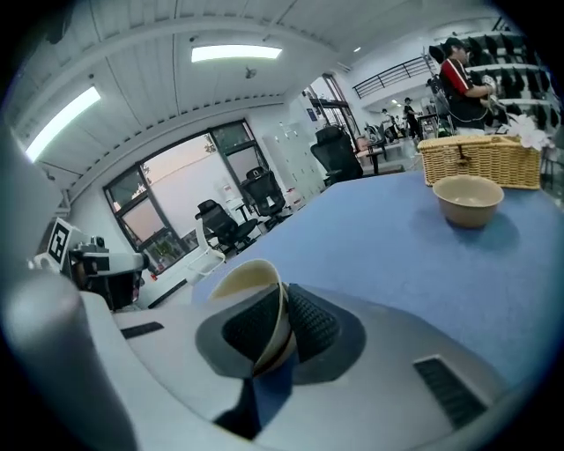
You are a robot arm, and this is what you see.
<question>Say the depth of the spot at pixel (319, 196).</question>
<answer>That's 1.8 feet.</answer>
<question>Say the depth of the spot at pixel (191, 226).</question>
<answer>That's 8.5 feet.</answer>
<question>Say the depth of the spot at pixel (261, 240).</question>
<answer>That's 1.4 feet.</answer>
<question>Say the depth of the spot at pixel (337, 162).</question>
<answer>That's 4.7 feet.</answer>
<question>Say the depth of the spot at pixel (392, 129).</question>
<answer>That's 15.3 feet.</answer>
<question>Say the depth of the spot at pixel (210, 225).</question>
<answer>That's 6.2 feet.</answer>
